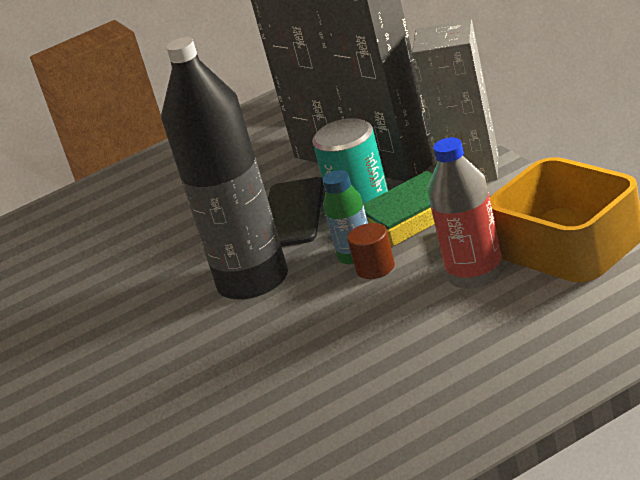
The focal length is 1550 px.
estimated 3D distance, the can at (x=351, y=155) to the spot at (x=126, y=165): 45 cm
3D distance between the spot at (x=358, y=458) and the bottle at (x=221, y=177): 38 cm
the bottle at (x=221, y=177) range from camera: 171 cm
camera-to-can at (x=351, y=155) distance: 183 cm
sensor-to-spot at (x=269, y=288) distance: 180 cm
